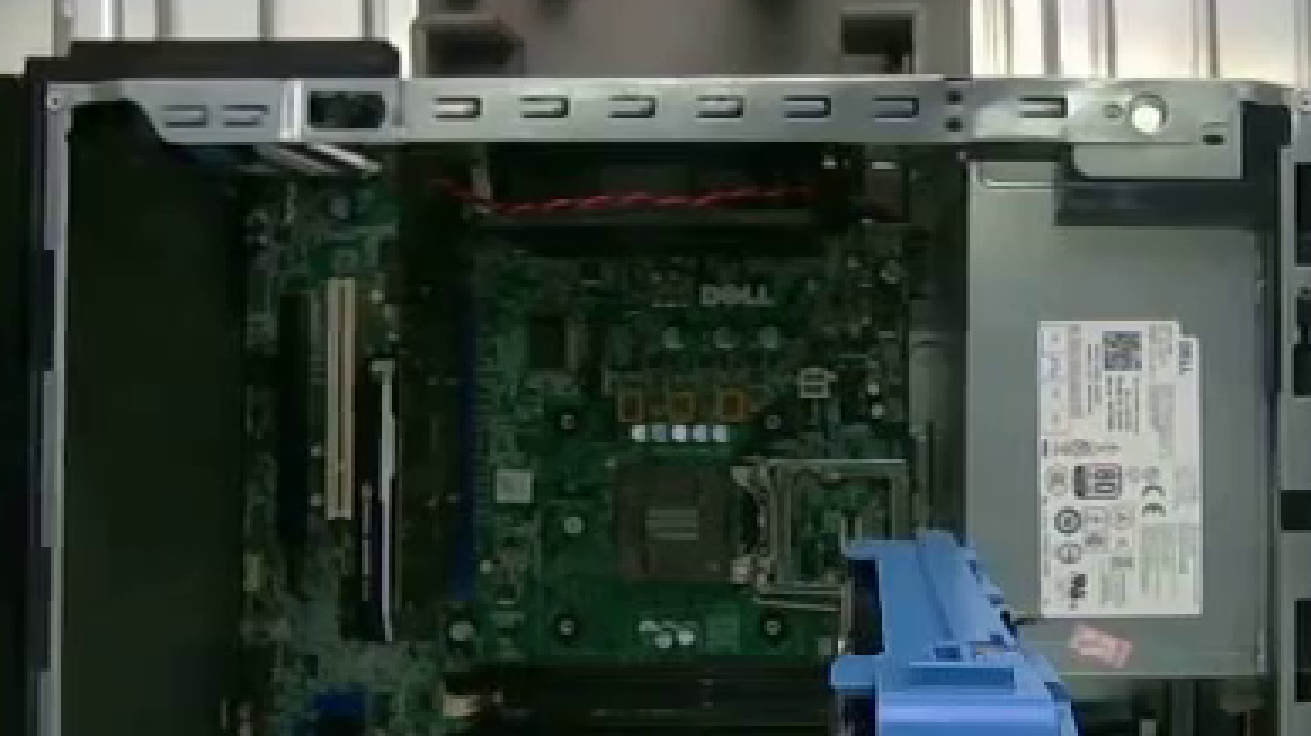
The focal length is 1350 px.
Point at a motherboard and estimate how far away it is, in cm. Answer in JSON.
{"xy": [572, 457], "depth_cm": 48.9}
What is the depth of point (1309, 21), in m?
0.519
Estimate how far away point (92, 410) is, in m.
0.357
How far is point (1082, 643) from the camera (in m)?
0.350
